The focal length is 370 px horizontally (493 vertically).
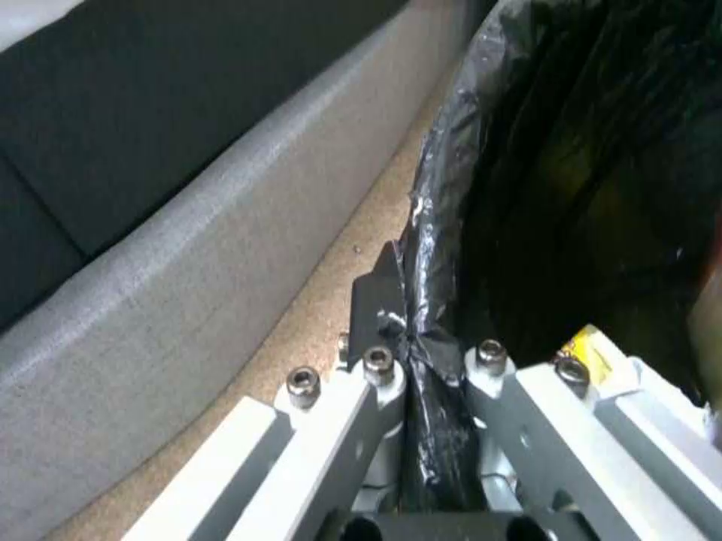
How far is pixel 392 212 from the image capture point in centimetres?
55.0

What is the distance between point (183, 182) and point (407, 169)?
0.363 m

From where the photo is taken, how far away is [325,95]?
40.4cm

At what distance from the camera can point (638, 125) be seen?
176mm

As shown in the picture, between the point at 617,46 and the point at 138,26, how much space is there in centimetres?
29.3

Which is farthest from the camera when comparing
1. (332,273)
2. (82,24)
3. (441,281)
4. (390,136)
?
(390,136)

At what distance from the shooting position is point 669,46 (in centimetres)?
15.4

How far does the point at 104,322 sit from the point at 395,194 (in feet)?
1.316

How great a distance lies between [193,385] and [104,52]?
256 millimetres

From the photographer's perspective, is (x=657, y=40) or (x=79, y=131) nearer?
(x=657, y=40)

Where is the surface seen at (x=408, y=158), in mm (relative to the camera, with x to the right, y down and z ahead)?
(80, -147, 608)

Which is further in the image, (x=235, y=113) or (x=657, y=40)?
(x=235, y=113)

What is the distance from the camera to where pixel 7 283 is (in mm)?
259

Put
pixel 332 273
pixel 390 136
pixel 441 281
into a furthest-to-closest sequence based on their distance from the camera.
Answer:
pixel 390 136 → pixel 332 273 → pixel 441 281

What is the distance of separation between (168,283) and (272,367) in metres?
0.163

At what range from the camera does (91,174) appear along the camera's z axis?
0.271 m

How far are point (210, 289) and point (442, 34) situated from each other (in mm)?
508

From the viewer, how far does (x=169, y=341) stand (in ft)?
1.144

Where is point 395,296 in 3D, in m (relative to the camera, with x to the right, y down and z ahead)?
(0.011, 0.005, 0.116)

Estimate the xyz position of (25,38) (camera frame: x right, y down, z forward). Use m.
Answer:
(-0.201, -0.107, 0.215)

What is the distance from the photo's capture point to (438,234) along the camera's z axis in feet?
0.364

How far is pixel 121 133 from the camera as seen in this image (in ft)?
0.903

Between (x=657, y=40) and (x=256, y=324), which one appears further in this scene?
(x=256, y=324)
